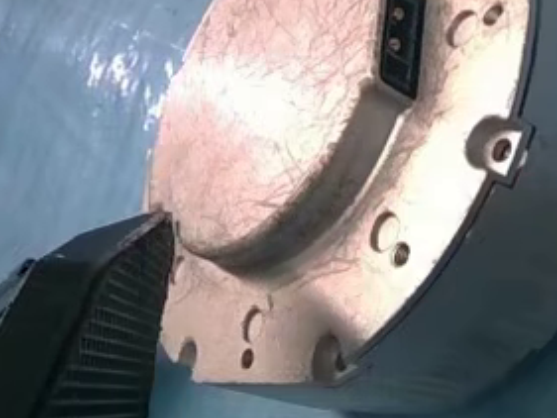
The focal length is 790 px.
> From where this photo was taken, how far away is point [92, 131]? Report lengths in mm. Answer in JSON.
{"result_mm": 313}
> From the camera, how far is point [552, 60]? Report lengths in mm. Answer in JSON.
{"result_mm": 97}
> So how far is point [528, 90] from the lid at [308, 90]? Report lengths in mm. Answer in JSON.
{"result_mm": 31}
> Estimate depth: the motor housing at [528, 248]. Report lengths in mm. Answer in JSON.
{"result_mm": 102}
